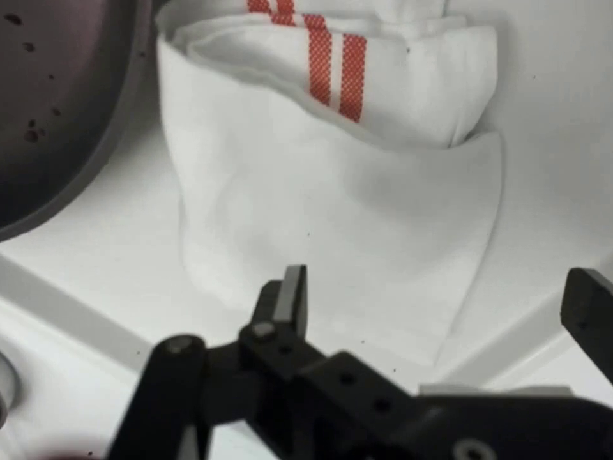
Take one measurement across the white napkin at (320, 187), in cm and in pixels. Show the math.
Physical size ≈ 16.4 cm
Edges: (181, 184), (499, 192)
Size in the image = √((499 − 181)² + (192 − 184)²) = 318 px
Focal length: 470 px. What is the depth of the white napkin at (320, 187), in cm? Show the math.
Depth = focal length × physical size ÷ size in the image = 470 × 16.4 ÷ 318 = 24.2 cm
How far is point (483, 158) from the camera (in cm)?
24.3
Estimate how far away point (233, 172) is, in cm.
22.5
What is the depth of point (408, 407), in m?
0.084
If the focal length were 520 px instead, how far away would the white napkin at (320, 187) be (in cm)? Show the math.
Depth = focal length × physical size ÷ size in the image = 520 × 16.4 ÷ 318 = 26.8 cm
